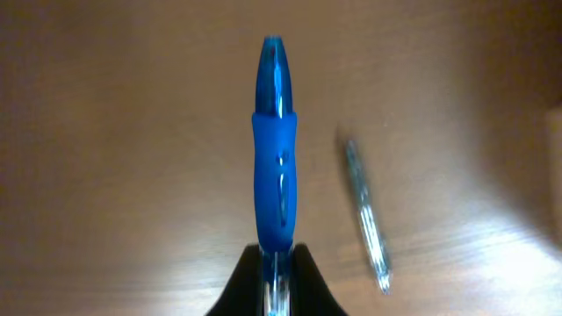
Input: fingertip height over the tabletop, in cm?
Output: I'd estimate 12.9 cm.
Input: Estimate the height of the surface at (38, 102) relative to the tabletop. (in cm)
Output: Its height is 0.0 cm.
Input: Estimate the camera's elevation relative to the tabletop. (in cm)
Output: It's 20.9 cm up.
